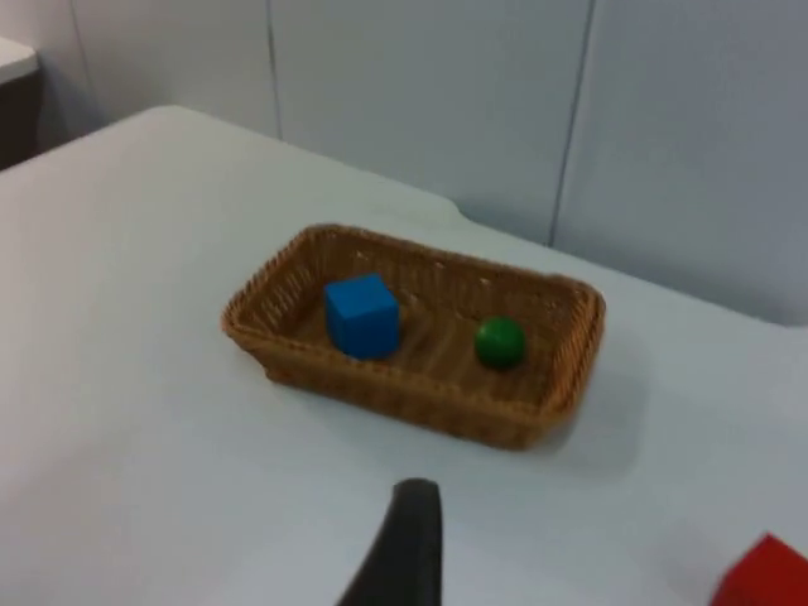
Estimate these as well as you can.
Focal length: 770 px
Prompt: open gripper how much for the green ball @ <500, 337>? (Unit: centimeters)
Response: 4.0 centimeters

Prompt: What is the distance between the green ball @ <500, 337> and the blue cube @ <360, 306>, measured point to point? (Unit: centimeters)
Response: 11.8 centimeters

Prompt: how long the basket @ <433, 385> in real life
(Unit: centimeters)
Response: 29.1 centimeters

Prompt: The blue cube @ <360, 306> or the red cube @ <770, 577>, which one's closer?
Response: The red cube

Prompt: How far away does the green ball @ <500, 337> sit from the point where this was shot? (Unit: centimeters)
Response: 63.0 centimeters

